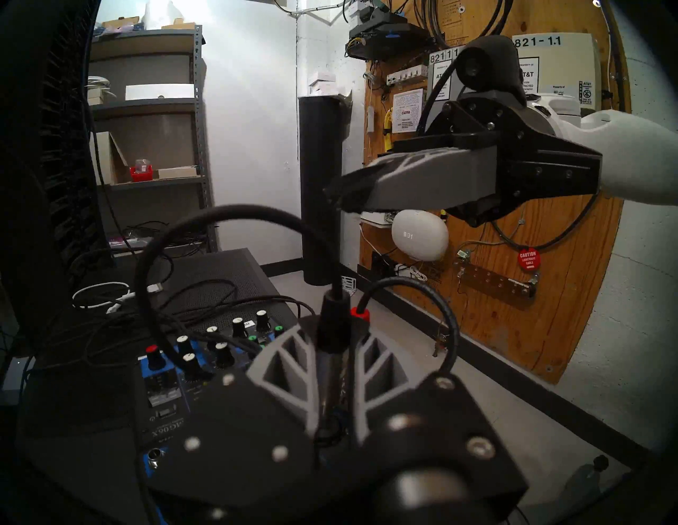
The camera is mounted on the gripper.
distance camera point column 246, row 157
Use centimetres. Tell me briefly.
The depth is 159.4 centimeters.

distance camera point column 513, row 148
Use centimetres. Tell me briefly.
The depth is 13.2 centimeters.

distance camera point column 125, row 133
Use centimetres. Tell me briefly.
The depth is 119.7 centimeters.

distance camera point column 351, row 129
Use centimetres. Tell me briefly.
The depth is 156.1 centimeters.

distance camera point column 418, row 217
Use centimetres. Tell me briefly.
The depth is 105.4 centimeters.

